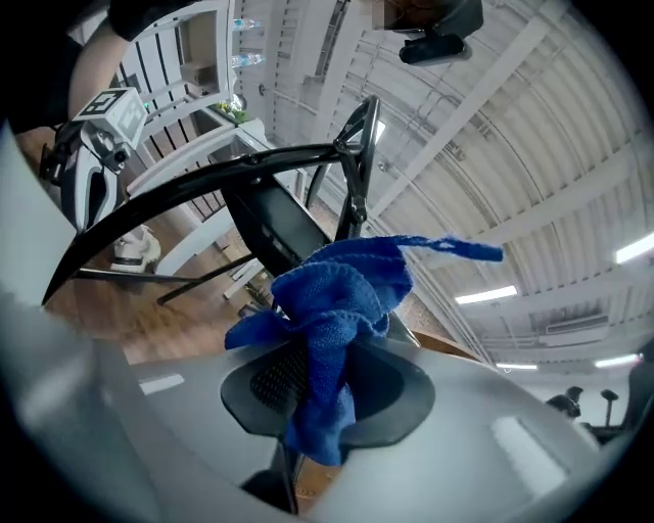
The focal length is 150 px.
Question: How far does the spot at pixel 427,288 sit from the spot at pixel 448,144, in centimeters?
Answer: Around 292cm.

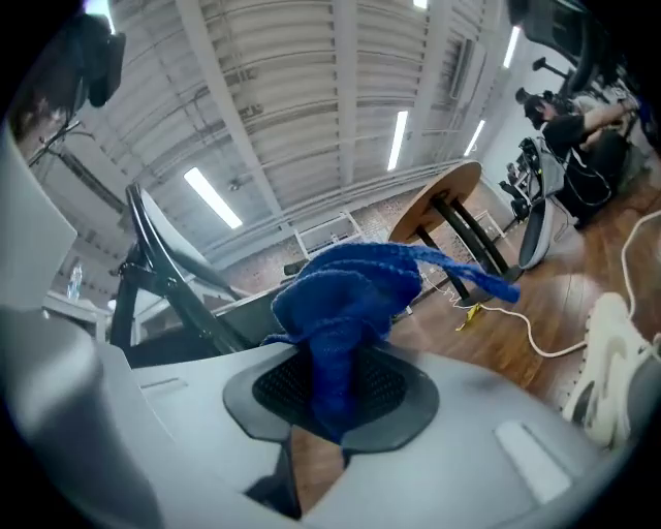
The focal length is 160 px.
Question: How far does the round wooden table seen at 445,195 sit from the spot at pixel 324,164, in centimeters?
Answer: Around 255cm.

